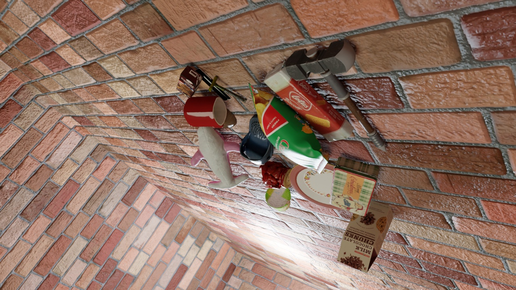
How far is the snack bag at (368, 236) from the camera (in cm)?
111.3
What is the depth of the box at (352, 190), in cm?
103.4
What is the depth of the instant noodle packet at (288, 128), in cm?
91.3
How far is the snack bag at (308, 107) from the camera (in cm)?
82.8
